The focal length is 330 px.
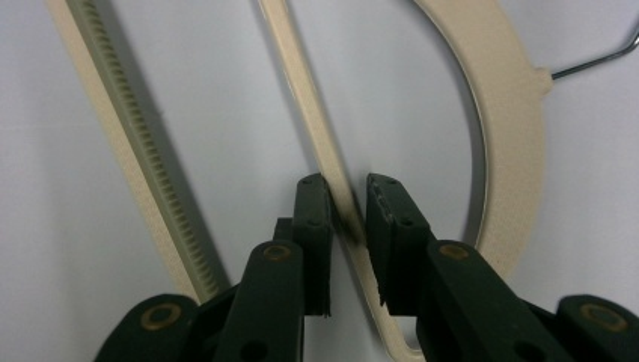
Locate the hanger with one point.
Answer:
[520,128]

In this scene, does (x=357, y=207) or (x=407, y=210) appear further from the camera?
(x=357, y=207)

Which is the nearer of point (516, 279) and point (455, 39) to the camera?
point (455, 39)

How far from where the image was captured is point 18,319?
0.14m

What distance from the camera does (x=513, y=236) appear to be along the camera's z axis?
102 millimetres

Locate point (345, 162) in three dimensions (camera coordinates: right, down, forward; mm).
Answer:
(9, -6, 104)

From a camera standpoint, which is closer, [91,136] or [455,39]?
[455,39]

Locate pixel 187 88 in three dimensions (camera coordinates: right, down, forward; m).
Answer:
(-0.050, -0.035, 0.124)

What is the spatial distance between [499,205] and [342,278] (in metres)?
0.06

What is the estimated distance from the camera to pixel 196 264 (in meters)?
0.10

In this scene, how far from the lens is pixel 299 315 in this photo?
0.05 meters

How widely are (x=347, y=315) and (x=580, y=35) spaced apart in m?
0.14

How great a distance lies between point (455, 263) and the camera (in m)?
0.07

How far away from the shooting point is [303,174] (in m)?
0.13

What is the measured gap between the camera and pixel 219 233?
0.13m

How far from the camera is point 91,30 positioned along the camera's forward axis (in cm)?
9.3

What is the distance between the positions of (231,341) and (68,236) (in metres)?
0.12
